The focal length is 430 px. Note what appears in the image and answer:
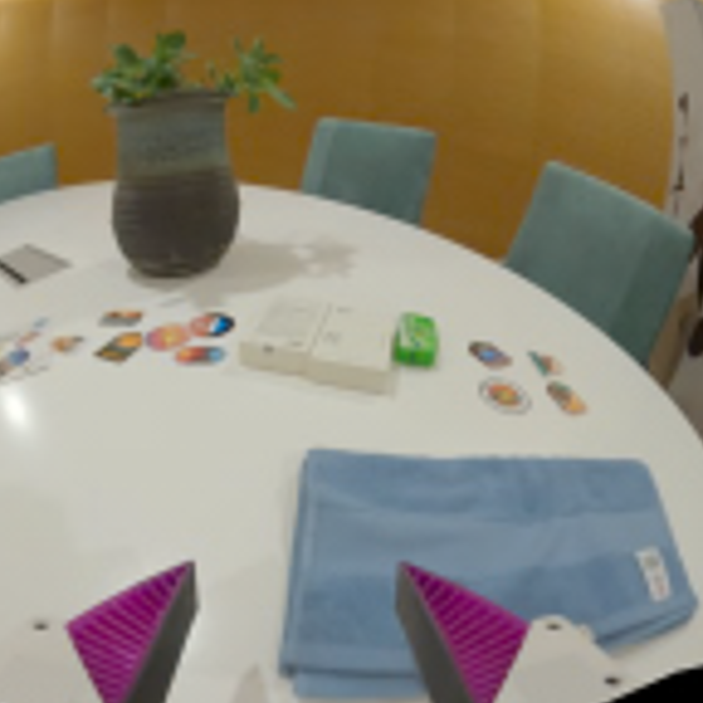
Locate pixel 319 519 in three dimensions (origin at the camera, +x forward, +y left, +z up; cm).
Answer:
(26.3, 1.9, -10.9)

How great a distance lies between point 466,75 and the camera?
6.804 ft

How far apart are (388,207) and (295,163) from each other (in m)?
1.748

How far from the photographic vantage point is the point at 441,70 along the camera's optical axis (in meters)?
2.141

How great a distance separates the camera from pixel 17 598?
7.30 inches

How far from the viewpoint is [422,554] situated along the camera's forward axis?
0.833 feet

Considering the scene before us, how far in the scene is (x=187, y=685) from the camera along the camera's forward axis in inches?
6.83

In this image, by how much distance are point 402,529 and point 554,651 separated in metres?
0.194

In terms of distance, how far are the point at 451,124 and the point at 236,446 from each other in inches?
100.75

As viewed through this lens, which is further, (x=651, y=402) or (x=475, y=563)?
(x=651, y=402)

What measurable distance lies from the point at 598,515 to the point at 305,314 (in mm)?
361

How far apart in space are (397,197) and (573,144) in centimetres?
135.3

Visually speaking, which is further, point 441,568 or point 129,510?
point 129,510

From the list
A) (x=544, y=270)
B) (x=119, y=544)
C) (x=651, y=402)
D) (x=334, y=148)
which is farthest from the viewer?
(x=334, y=148)

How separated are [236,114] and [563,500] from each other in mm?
3147

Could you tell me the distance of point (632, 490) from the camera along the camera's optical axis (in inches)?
12.49

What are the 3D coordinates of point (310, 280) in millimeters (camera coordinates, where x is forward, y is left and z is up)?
(634, 60, 107)

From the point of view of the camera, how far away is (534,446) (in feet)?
1.244

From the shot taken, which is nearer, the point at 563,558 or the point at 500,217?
the point at 563,558

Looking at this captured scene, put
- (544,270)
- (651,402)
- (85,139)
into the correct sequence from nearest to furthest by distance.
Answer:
(651,402) < (544,270) < (85,139)

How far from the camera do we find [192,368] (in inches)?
16.69

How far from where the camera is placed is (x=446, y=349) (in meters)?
0.507

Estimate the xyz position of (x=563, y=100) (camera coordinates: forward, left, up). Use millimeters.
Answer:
(1779, -1194, 1405)
